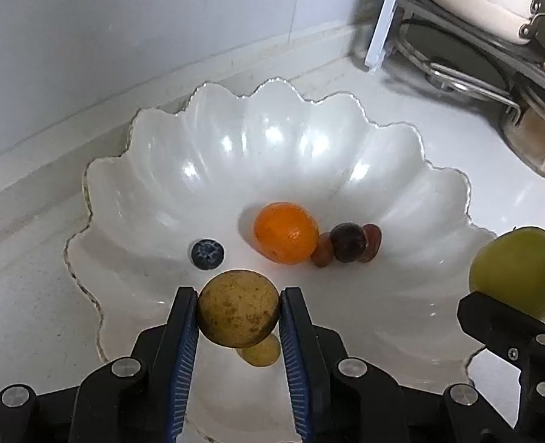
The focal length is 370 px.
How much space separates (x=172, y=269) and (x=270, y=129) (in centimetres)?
14.4

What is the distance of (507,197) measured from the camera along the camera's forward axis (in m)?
0.384

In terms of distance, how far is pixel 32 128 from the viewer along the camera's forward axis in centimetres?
23.1

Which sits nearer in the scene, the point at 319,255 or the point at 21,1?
the point at 21,1

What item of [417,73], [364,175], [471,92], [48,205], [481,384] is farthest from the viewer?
[417,73]

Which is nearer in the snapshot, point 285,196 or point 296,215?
point 296,215

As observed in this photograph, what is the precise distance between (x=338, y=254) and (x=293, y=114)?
0.129 m

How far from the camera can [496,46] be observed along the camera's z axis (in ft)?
1.164

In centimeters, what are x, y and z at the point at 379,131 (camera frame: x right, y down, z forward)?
(9.4, -7.8, 31.0)

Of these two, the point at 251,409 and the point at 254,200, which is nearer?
the point at 251,409

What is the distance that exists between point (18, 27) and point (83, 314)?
0.650 ft

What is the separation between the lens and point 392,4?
39.2cm

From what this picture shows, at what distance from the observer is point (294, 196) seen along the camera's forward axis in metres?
0.312

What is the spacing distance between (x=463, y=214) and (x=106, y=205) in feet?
0.847

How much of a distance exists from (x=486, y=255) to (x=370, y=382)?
98mm

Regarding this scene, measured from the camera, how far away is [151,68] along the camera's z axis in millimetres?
287

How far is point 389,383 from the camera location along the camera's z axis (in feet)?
0.236

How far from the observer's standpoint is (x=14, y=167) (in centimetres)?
23.1

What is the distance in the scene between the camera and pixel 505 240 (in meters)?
0.134

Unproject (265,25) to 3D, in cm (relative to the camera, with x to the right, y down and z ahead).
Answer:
(-0.4, -21.0, 36.1)

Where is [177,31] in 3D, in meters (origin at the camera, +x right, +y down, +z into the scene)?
(-0.079, -0.162, 0.281)

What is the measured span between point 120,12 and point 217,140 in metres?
0.128

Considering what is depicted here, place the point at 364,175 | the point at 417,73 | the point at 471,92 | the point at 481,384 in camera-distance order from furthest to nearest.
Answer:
1. the point at 417,73
2. the point at 471,92
3. the point at 364,175
4. the point at 481,384
